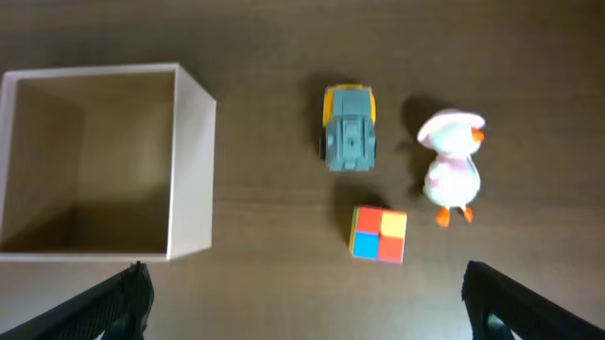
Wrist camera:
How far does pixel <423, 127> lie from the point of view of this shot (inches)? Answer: roughly 13.5 inches
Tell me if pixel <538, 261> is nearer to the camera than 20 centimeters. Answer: no
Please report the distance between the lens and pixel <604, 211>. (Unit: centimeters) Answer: roughly 34.6 centimeters
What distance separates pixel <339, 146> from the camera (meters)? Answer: roughly 0.313 meters
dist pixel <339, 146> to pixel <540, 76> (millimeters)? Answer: roughly 279 millimeters
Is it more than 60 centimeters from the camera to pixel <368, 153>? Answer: no
